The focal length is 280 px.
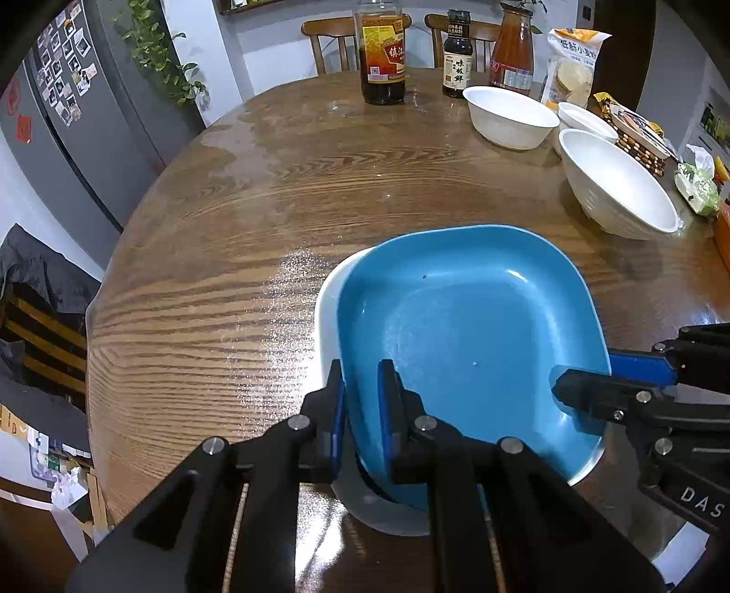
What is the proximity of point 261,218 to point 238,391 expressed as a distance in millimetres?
143

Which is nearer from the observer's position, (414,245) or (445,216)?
(414,245)

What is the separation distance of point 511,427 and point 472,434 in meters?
0.020

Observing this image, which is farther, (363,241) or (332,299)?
(363,241)

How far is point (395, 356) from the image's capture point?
13.2 centimetres

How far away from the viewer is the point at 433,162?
0.242 m

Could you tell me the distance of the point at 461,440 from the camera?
0.227ft

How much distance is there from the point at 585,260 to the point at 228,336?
0.891 feet

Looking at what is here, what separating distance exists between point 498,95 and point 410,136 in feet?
0.469

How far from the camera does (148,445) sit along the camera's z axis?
12.7cm

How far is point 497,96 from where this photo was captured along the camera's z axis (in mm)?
258

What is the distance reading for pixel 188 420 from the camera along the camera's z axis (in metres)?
0.138

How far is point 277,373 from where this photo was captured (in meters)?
0.152

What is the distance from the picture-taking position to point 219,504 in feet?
0.158

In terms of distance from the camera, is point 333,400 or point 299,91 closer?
point 333,400

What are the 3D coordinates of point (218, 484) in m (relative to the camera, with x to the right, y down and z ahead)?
(-0.037, 0.047, 0.052)

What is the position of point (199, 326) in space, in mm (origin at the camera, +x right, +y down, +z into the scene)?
(-118, 20, 172)

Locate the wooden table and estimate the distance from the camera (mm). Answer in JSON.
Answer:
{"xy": [274, 219], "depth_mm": 217}
